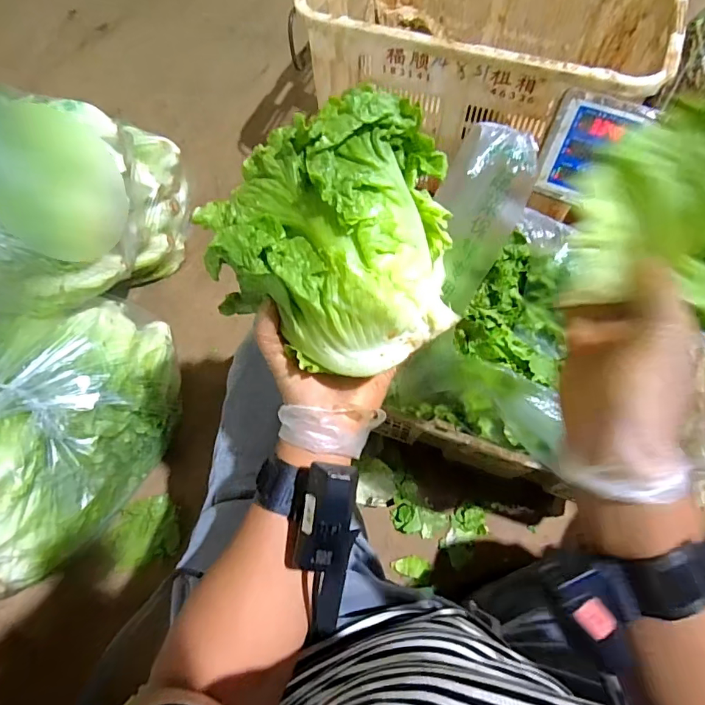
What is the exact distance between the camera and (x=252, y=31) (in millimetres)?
1452

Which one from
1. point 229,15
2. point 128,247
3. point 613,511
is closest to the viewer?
point 613,511

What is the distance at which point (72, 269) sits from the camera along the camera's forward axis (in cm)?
71.2

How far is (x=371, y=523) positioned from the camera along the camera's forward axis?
0.81 metres

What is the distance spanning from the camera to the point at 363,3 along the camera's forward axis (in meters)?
1.13

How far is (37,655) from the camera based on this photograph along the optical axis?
71.6 cm

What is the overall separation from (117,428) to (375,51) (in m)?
0.79

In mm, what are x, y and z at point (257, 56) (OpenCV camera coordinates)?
(-279, -863, 1388)

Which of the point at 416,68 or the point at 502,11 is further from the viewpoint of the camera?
the point at 502,11

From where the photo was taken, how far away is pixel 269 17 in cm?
147.2

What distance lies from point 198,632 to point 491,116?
0.94 meters

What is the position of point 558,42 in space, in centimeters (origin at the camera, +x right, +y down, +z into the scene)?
(48.5, -72.8, 111.9)

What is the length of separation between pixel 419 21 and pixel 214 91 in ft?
1.88

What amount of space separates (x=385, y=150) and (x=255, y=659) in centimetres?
34.4

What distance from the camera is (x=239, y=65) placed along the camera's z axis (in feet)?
4.50

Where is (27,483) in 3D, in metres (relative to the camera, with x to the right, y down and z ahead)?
(-0.419, 0.169, 0.607)

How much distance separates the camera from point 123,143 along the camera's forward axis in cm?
76.9

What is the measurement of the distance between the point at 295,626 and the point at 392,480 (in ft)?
1.60

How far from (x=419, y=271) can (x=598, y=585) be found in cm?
20.9

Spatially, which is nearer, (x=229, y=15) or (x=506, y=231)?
(x=506, y=231)

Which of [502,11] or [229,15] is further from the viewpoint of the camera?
[229,15]

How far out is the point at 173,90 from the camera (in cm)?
131.0

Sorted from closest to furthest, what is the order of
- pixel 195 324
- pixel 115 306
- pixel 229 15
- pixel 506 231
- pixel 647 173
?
pixel 647 173 < pixel 506 231 < pixel 115 306 < pixel 195 324 < pixel 229 15
